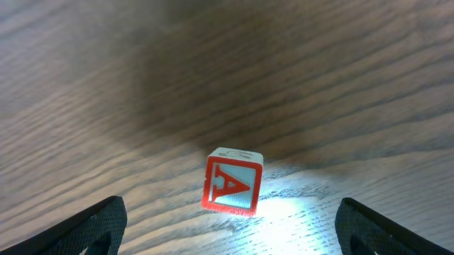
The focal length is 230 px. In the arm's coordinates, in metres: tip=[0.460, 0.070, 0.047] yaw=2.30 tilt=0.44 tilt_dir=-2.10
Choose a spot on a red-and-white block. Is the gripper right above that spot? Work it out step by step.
Red-and-white block: pixel (234, 165)
Spot straight below the gripper: (233, 190)
Error right in the picture: about 0.001 m
Error up in the picture: about 0.013 m
Picture right, in the arm's axes = (cos(yaw), sin(yaw)) = (cos(2.30), sin(2.30)) = (-0.666, 0.746)
Picture up, in the arm's axes = (-sin(yaw), cos(yaw)) = (-0.746, -0.666)
Move = error right * picture right + error up * picture up = 0.001 * (-0.666, 0.746) + 0.013 * (-0.746, -0.666) = (-0.010, -0.008) m
Goal = tip + move = (0.460, 0.070) + (-0.010, -0.008) = (0.450, 0.062) m
Length of the move = sqrt((-0.010)^2 + (-0.008)^2) = 0.013 m
Lined up (within 0.02 m)? 0.013 < 0.02, so yes
